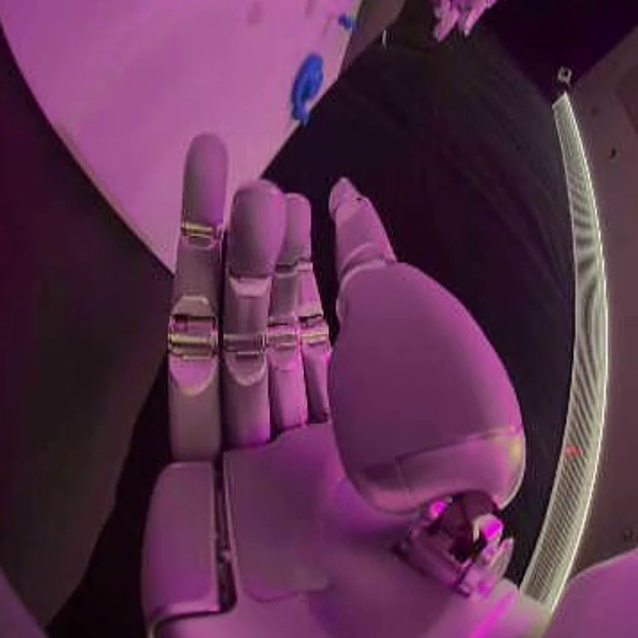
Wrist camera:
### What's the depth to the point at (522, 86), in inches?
47.8 inches

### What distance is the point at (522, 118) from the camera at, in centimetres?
111.7 centimetres

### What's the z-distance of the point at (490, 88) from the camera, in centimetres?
103.6 centimetres

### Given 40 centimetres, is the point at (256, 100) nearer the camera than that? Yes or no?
yes

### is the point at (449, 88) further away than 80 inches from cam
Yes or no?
no

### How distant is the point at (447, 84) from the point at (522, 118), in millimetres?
887 millimetres

